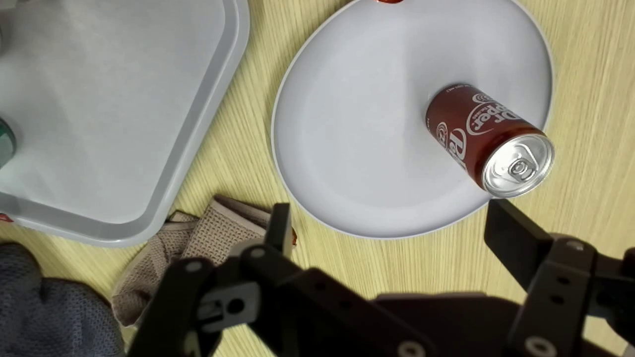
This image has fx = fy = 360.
<question>How far is the spot at pixel x=128, y=169 from where the picture was taken? In millimetres, please.</question>
<answer>340 mm, roughly.</answer>
<question>I'd like the distance from the camera to the Dr Pepper can @ x=489, y=141. In millimetres, please.</question>
<answer>It's 255 mm away.</answer>
<question>How far is the Dr Pepper can @ x=489, y=141 away from the spot at pixel x=230, y=159? In millimetres, please.</question>
<answer>That's roughly 227 mm.</answer>
<question>How far is the spot at pixel x=144, y=93 from me, looking through this camera? In millimetres, please.</question>
<answer>I'd estimate 303 mm.</answer>
<question>The spot at pixel x=519, y=244 and the plate @ x=347, y=124: which one is nearer to the camera?</question>
<answer>The spot at pixel x=519, y=244 is closer to the camera.</answer>
